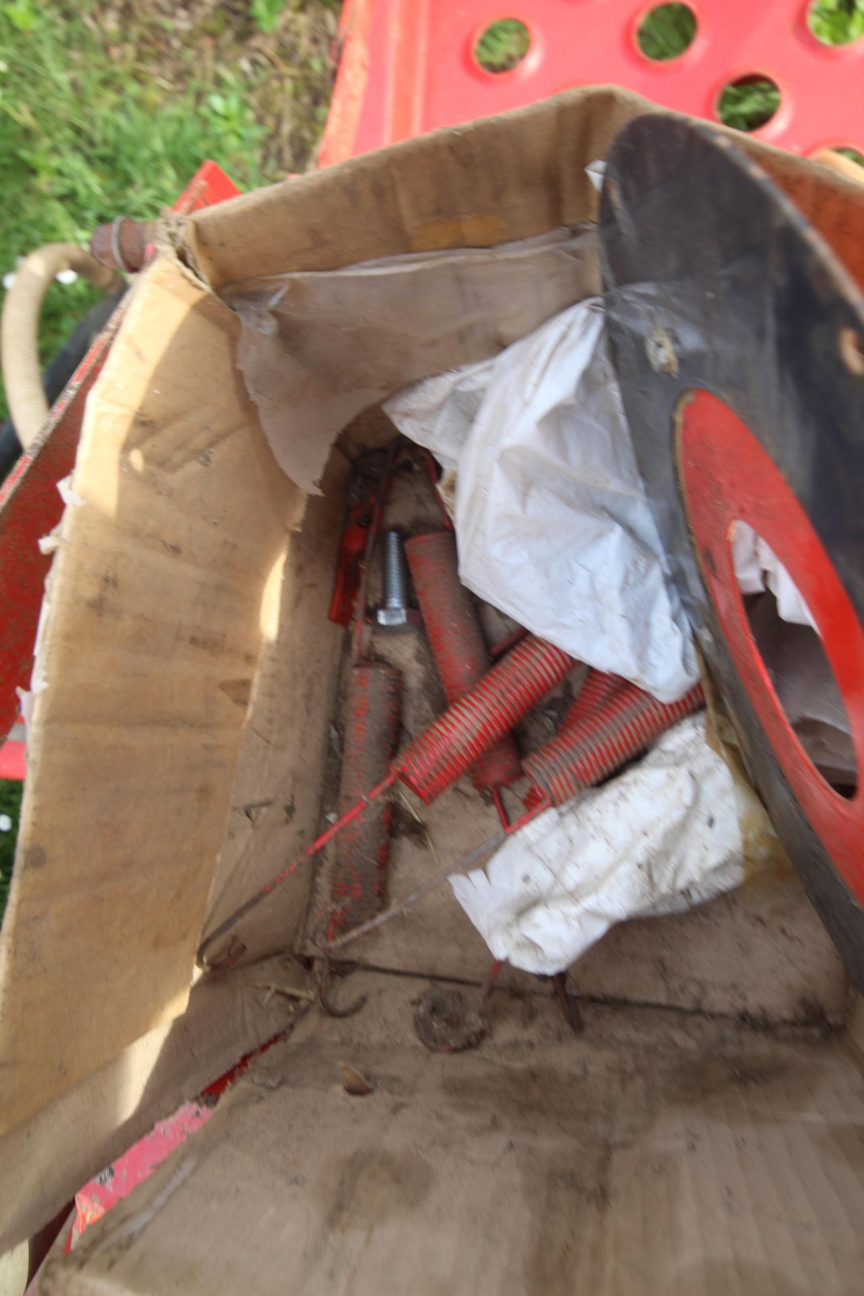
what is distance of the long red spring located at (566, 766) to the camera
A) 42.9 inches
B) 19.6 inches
B) 19.6 inches
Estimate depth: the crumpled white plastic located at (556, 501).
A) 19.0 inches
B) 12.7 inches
A) 19.0 inches
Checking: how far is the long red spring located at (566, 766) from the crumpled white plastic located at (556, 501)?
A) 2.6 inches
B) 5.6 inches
B) 5.6 inches
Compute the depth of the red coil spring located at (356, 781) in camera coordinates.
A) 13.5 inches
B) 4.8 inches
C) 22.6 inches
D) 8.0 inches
C) 22.6 inches
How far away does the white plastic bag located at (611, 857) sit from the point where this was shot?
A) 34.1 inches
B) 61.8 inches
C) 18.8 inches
C) 18.8 inches
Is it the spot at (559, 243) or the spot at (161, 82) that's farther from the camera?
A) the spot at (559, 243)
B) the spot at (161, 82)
B) the spot at (161, 82)
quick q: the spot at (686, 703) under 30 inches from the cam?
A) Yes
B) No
A) Yes
